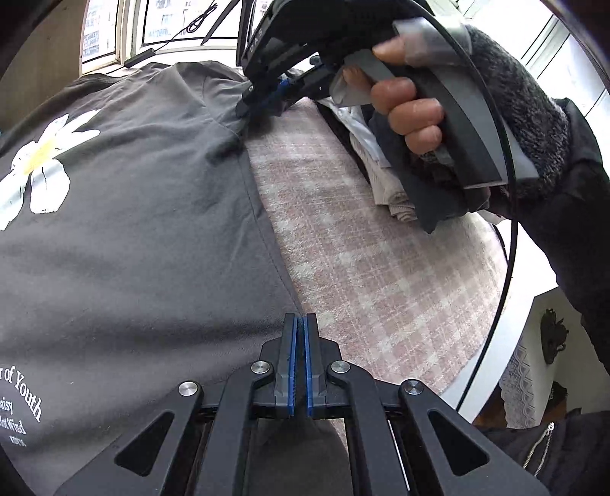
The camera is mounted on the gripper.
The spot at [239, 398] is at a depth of 6.0 cm.
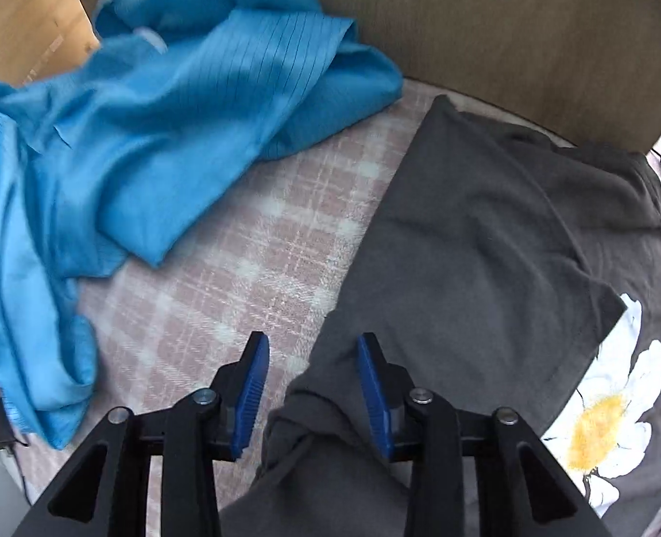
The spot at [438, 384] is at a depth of 13.2 cm.
